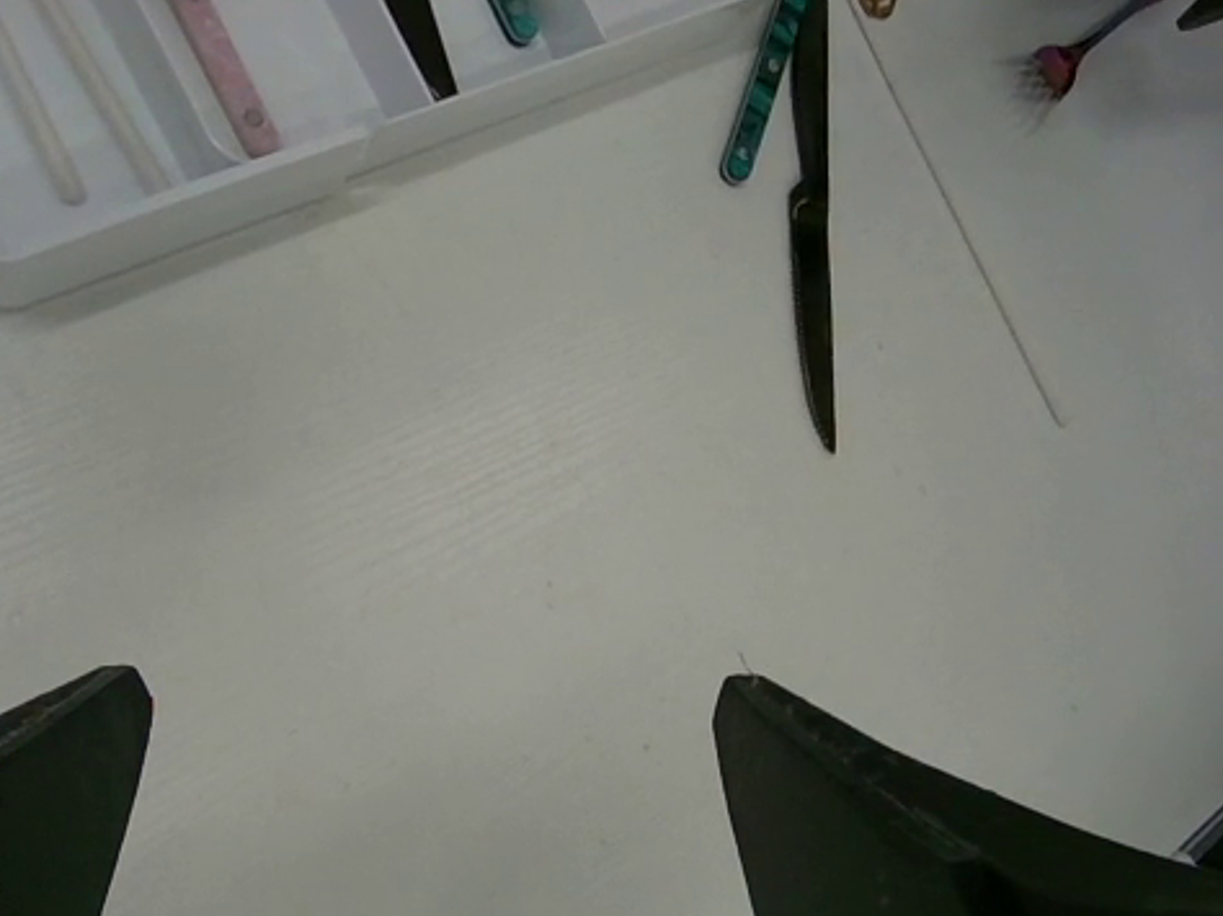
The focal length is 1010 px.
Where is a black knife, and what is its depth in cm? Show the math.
Location: (808, 70)
Endpoints: (806, 9), (814, 421)
Span in pixels = sqrt((814 - 806)^2 + (421 - 9)^2) = 412 px
Actual span ≈ 18.9 cm
Depth = focal length * actual span / span in pixels = 1010 * 18.9 / 412 = 46.3 cm
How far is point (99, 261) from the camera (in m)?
0.32
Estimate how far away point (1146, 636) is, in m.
0.50
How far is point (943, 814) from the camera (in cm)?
9.0
